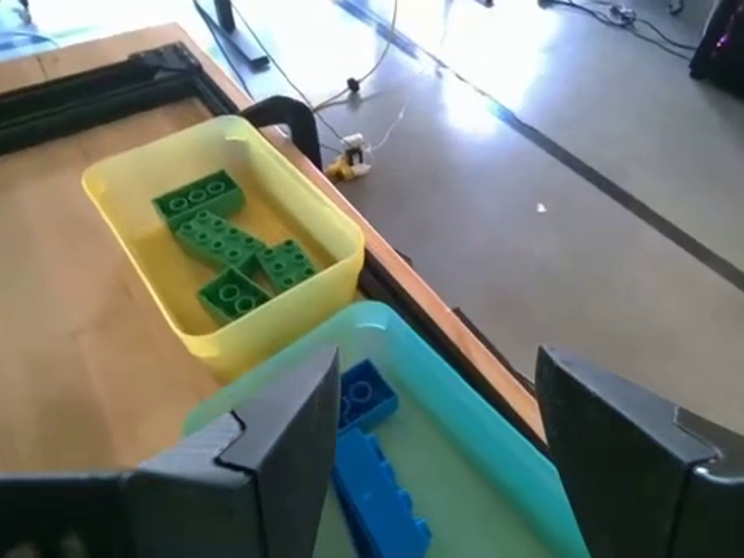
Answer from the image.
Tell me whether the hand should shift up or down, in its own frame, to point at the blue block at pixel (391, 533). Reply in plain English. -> For pointing at the blue block at pixel (391, 533), the required vertical shift in the gripper frame is down.
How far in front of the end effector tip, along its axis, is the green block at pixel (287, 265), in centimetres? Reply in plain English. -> Approximately 24.7 cm.
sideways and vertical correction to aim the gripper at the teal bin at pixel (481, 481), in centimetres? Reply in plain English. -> Translate 3.8 cm to the right and 15.3 cm down.
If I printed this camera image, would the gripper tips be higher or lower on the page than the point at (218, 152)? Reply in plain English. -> The gripper tips are lower in the camera image.
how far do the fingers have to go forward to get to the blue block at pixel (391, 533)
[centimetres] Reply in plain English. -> Around 7.4 cm forward.
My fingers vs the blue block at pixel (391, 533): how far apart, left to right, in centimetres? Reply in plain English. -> Looks like 1.3 cm to the left.
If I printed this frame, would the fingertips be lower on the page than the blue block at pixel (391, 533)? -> No.
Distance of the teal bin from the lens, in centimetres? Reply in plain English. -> It's roughly 28.6 cm from the lens.
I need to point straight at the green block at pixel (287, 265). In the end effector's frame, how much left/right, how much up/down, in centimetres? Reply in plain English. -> The sideways and vertical offset from the gripper's axis to the green block at pixel (287, 265) is 9.0 cm to the left and 6.2 cm down.
